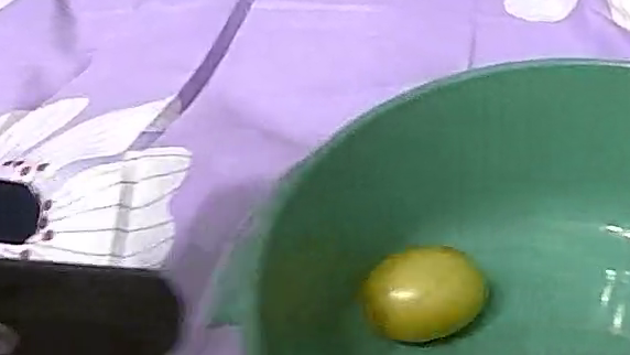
Input: If the camera panned left, would the green bowl seen at column 592, row 78's distance from the centre of the view grow?
(a) no
(b) yes
Output: (b) yes
Input: The green bowl seen at column 592, row 78 would end up on which side, right or left, if the picture were turned through 360°?
(a) left
(b) right
Output: (b) right
Input: Which way must the camera pan, left or right, for the yellow-green fruit seen at column 427, row 293 to leave the frame without ever passing the middle?
(a) left
(b) right
Output: (a) left
